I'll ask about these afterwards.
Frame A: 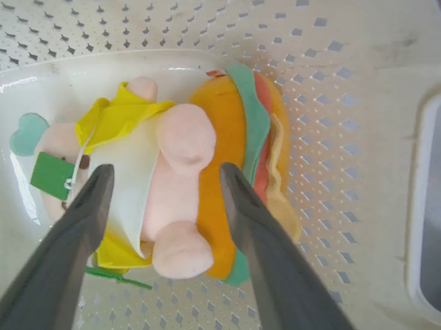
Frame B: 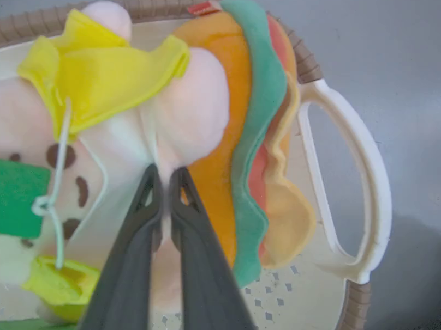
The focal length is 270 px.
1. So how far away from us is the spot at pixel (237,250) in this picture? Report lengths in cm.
That's 11.6 cm.
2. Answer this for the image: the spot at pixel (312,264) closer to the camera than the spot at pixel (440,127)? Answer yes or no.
Yes.
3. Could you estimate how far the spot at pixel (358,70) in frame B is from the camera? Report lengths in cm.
Approximately 34.8 cm.
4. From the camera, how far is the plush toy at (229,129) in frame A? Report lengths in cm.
14.4 cm.
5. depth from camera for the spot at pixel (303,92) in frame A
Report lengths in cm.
About 15.5 cm.
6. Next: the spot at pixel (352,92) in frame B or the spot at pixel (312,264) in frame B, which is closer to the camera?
The spot at pixel (312,264) in frame B is closer.
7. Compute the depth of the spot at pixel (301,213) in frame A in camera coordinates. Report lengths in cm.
17.9 cm.
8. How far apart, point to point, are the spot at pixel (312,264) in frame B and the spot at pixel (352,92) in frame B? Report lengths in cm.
roughly 24.4 cm
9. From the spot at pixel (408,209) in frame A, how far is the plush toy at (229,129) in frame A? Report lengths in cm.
Roughly 8.4 cm in a straight line.
